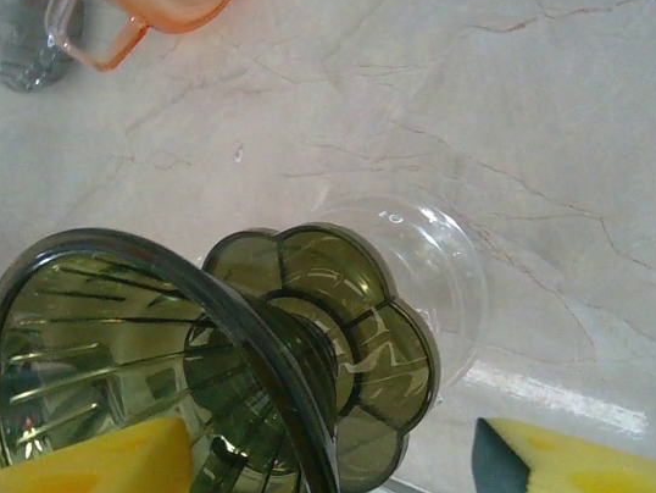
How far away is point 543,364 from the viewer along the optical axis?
222 mm

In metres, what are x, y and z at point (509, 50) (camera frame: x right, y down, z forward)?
(0.079, -0.085, 0.211)

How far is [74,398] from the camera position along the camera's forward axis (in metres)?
0.13

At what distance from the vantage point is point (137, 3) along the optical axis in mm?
277

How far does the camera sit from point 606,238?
0.20m

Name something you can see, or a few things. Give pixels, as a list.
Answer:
- clear cup (435,260)

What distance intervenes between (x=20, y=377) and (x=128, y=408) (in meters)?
0.03

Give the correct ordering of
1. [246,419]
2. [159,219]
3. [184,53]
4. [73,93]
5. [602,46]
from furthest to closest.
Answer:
[73,93], [159,219], [184,53], [602,46], [246,419]

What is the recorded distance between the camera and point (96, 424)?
0.14 m

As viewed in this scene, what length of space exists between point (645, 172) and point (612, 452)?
0.526ft

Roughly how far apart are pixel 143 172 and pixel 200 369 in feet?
0.68

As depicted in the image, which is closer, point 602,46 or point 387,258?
point 602,46

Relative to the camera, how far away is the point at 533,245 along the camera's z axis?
217 mm

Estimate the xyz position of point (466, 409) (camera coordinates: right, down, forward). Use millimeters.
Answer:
(71, 83, 242)

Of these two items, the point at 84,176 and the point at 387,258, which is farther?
the point at 84,176

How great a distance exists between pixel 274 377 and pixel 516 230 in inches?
6.86

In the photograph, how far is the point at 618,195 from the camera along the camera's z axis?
200 mm

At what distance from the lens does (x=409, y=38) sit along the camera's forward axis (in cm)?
23.0
